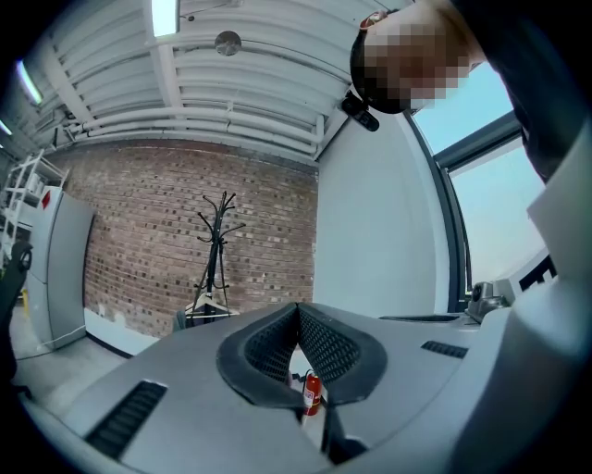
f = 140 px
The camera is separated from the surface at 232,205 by 51.7 in.
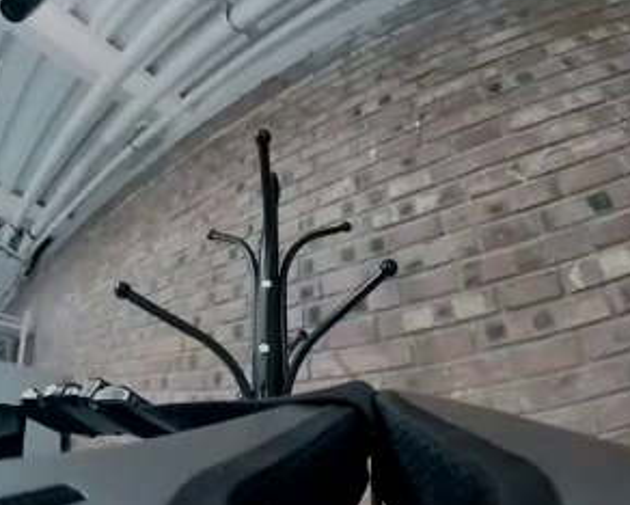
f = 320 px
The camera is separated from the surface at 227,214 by 42.2 in.
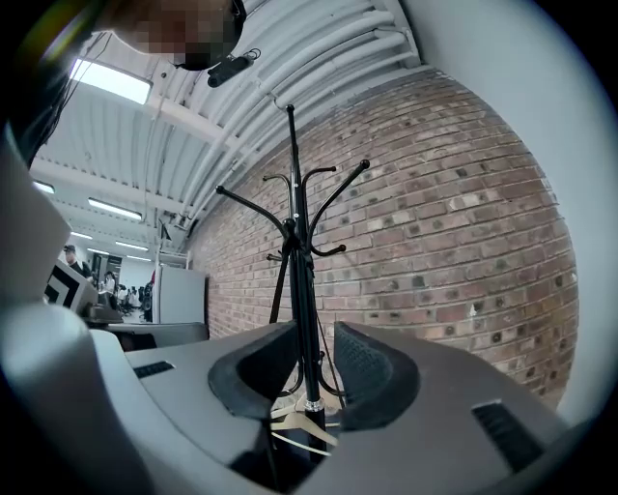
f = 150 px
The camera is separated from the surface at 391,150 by 21.5 in.
